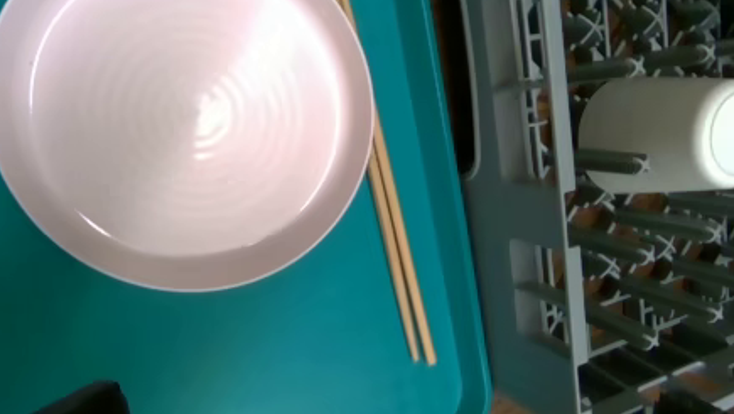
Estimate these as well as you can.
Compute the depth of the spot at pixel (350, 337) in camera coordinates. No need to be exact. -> The spot at pixel (350, 337) sits about 346 mm away.
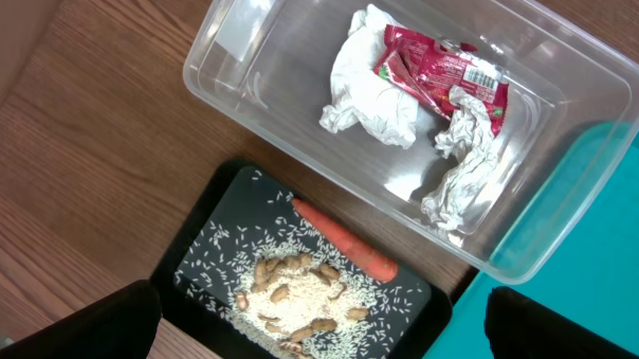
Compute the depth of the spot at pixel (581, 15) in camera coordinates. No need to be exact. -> The spot at pixel (581, 15) sits about 338 mm away.
